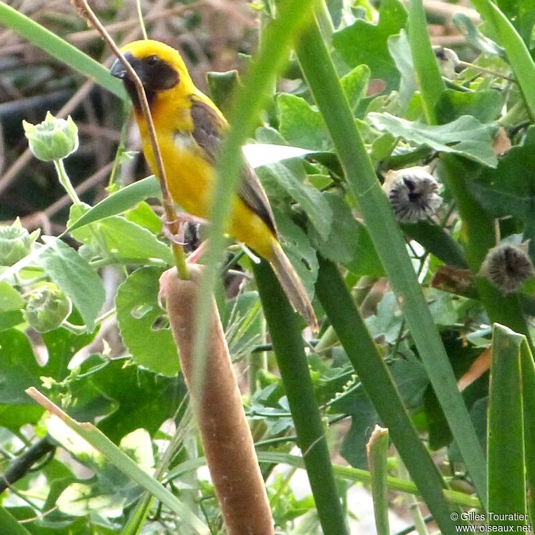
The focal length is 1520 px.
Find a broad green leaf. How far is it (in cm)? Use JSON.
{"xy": [506, 427], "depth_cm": 52.7}
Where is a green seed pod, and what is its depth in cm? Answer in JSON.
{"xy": [51, 137], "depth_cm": 69.9}
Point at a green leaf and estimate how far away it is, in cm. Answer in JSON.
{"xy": [15, 21], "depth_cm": 63.7}
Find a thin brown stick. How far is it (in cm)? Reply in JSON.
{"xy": [130, 69], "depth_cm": 56.0}
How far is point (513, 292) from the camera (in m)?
0.642
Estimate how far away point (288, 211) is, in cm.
68.9
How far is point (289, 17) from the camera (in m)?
0.444
